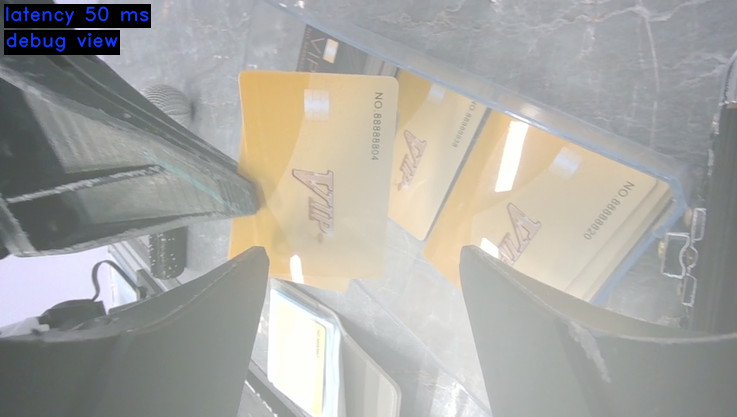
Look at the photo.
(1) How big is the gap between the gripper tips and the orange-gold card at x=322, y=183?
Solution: 1.3 inches
